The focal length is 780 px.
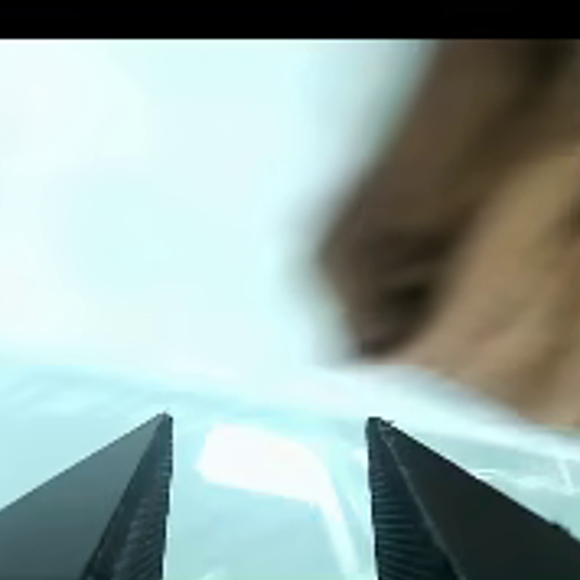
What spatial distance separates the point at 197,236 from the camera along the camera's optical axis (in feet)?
0.950

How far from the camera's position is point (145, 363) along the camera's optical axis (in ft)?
1.019

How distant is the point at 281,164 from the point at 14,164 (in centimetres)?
9.1

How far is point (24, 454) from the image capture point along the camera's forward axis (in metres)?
0.316

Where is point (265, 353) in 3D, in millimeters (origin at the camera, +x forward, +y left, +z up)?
(324, 10, -26)

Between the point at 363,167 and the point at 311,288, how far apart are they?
5.3 centimetres

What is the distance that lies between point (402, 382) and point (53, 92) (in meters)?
0.191

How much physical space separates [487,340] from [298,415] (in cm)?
9.0

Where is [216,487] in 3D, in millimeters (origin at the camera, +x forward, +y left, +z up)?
(353, 33, -90)

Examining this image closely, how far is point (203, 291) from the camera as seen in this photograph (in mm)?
302

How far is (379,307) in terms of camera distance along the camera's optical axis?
32.6cm

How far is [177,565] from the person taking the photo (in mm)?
370

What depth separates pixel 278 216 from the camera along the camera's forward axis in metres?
0.294

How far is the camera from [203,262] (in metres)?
0.296

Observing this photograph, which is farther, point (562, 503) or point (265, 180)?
point (562, 503)

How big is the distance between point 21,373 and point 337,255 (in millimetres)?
130

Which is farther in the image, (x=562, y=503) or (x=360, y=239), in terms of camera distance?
(x=562, y=503)

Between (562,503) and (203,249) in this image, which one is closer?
(203,249)

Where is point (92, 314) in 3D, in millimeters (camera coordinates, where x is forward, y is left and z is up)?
(294, 74, -9)

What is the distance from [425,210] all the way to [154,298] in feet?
0.356

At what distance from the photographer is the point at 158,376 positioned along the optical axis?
31.5 cm
